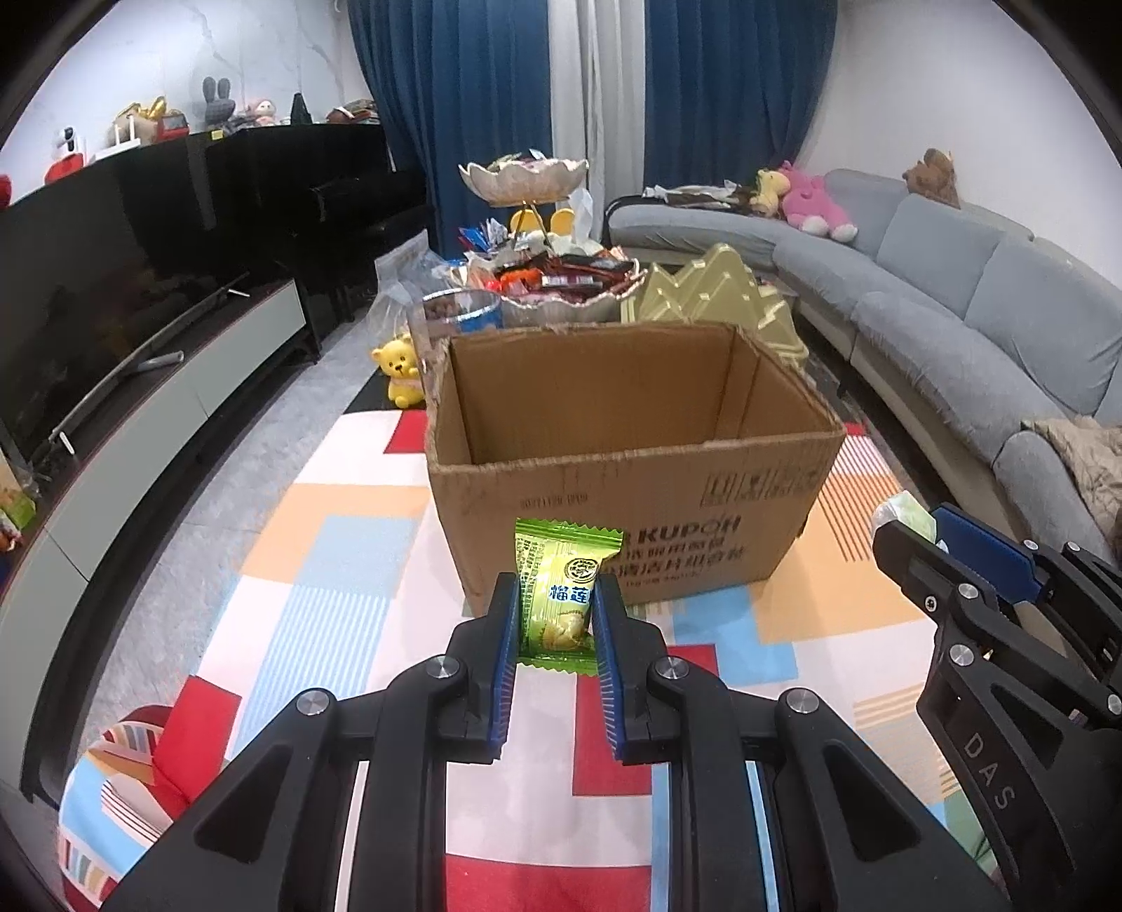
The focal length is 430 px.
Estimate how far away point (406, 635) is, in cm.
28.7
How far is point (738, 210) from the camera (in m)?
1.74
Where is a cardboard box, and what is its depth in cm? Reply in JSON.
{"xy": [672, 435], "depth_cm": 37.8}
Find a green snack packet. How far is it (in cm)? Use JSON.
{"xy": [559, 558], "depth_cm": 12.0}
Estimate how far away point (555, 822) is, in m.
0.19
